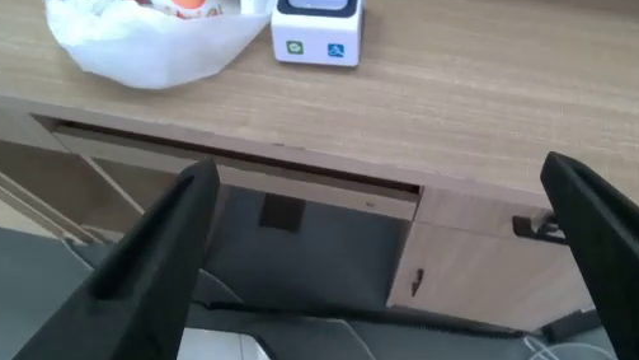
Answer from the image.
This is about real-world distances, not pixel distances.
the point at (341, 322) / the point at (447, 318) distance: 10.4 inches
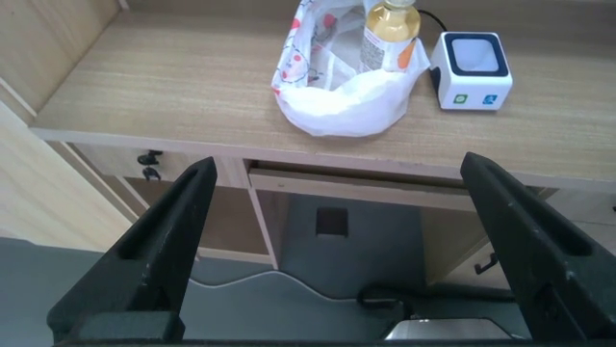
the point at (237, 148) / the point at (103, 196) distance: 15.9 inches
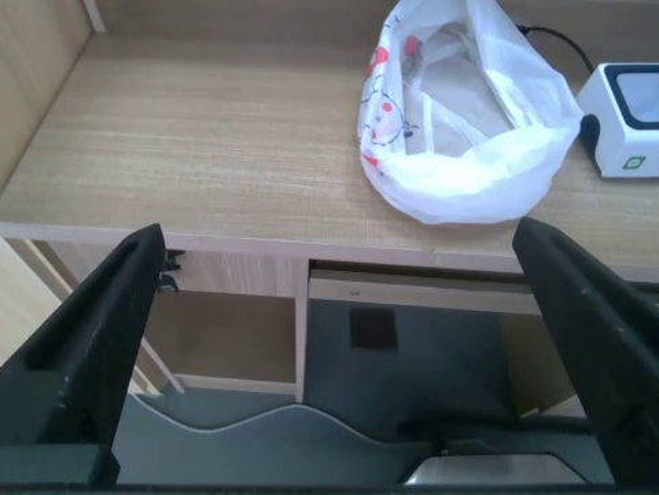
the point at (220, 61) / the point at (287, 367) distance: 24.9 inches
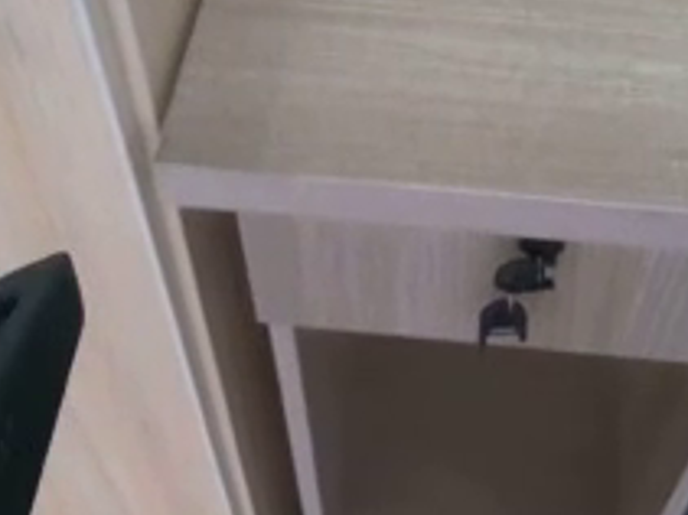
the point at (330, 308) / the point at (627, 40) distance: 7.8 inches
